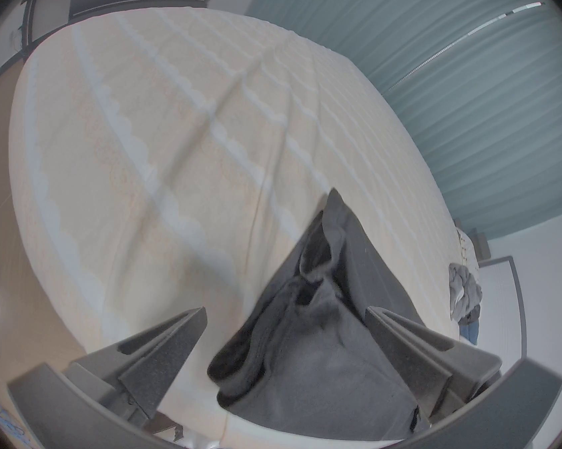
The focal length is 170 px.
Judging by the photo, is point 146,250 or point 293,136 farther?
point 293,136

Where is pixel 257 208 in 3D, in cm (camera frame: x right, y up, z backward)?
(-1.9, 1.3, -14.2)

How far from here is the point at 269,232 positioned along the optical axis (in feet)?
0.461

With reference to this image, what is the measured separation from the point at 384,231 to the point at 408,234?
119 mm

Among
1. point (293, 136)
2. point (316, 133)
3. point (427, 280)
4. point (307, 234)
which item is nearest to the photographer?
point (307, 234)

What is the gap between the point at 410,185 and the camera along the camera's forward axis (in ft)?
1.390

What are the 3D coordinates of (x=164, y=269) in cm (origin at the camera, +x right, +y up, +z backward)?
(-7.2, -2.8, -9.3)

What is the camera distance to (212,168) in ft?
0.427

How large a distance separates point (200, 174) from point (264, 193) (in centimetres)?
5.5

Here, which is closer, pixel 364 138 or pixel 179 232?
pixel 179 232

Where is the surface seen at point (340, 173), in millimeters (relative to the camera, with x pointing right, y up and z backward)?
(81, 70, -225)

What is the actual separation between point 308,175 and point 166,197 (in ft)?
0.462

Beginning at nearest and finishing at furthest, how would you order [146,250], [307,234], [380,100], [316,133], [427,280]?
[146,250] < [307,234] < [316,133] < [427,280] < [380,100]

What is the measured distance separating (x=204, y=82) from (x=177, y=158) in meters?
0.114

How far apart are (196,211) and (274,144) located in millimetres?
109

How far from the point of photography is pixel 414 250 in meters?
0.304

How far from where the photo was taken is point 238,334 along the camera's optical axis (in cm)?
10.1

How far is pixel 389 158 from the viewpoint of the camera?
0.382 metres

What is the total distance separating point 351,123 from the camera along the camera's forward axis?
1.036 ft

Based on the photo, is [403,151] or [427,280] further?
[403,151]

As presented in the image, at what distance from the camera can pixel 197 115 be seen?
13.4cm

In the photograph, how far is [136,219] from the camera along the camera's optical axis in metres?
0.091

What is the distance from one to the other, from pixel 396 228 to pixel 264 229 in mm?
263
